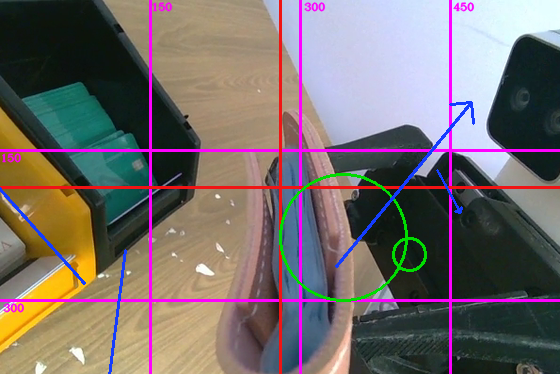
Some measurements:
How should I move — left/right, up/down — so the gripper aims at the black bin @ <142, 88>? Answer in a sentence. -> In its own frame, the gripper should go toward the black bin @ <142, 88> by 13.0 centimetres left and 3.5 centimetres up.
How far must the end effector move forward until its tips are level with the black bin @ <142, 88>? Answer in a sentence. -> Along where the gripper points, the separation between its tips and the black bin @ <142, 88> is 24.4 centimetres.
